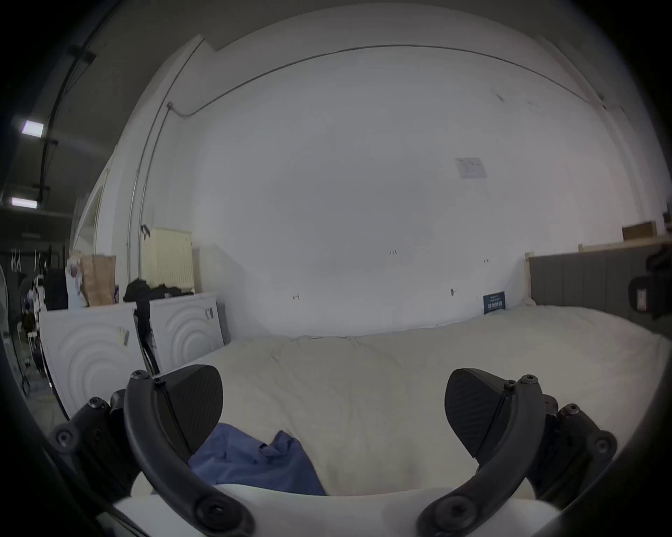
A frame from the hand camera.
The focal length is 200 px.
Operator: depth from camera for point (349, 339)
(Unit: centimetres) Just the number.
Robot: 104.2
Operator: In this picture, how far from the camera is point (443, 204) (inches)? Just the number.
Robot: 43.6
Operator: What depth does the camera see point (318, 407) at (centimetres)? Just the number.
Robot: 46.0
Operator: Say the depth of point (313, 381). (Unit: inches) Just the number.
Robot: 24.2
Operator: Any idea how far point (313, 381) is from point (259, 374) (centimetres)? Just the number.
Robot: 23.3
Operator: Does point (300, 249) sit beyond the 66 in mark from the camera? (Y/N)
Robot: N.
